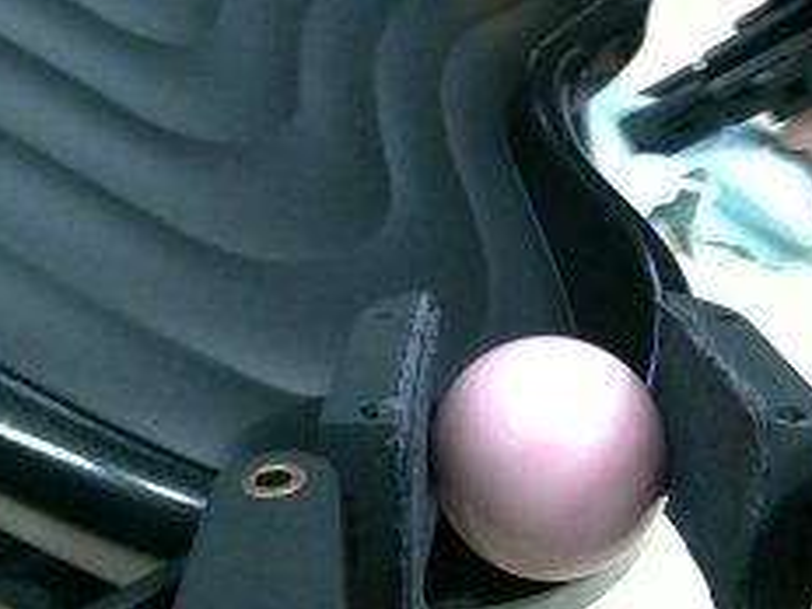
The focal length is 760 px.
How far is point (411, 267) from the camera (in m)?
0.173
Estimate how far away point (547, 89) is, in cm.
21.7
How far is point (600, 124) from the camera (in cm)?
35.8
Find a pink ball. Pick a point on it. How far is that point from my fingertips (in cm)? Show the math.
Where the fingertips would meet: pixel (544, 355), depth: about 11.4 cm
Pink ball: pixel (547, 453), depth: about 8.9 cm
Ahead = object depth - fingertip depth = 8.9 - 11.4 = -2.5 cm
Right of the fingertips: about -0.2 cm
Down from the fingertips: about 1.0 cm
Total distance = sqrt(ahead^2 + right^2 + down^2) = sqrt((-2.5)^2 + (-0.2)^2 + 1.0^2) = 2.7 cm
